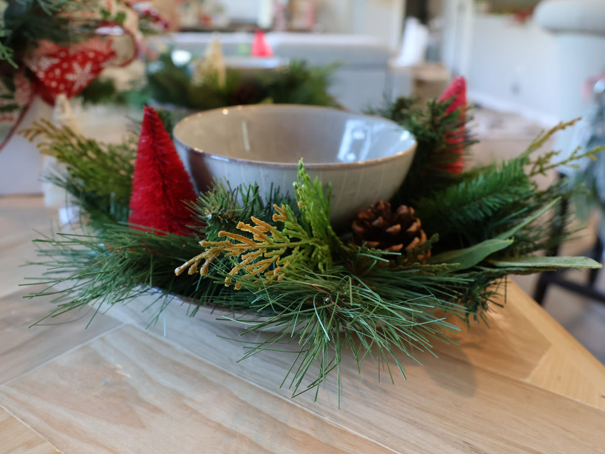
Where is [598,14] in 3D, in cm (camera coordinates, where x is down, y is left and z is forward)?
(-36, -50, 83)

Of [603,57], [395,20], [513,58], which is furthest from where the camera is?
[395,20]

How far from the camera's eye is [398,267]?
30cm

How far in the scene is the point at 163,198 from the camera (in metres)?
0.32

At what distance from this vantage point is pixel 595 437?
0.85ft

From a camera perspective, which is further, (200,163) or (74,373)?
(200,163)

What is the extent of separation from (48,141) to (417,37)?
11.7ft

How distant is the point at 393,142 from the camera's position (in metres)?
0.41

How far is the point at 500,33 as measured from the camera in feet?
14.3

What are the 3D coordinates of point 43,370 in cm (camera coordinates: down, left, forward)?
(8, 15, 28)

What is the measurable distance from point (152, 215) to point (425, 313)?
18 centimetres

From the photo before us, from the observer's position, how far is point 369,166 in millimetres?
324

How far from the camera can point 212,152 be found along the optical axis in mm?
416

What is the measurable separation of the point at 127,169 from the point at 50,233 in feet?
0.35

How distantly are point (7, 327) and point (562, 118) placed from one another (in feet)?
3.37

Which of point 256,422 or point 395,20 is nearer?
point 256,422

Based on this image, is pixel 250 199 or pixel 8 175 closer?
pixel 250 199

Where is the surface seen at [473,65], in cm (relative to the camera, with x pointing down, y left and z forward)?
(-161, -171, 493)

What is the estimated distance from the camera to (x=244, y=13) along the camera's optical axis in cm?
504

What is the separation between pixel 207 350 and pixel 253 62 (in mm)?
784

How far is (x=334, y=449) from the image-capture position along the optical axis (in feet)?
0.79

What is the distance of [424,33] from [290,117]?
141 inches

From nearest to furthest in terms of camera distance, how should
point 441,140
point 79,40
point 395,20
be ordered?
point 441,140
point 79,40
point 395,20
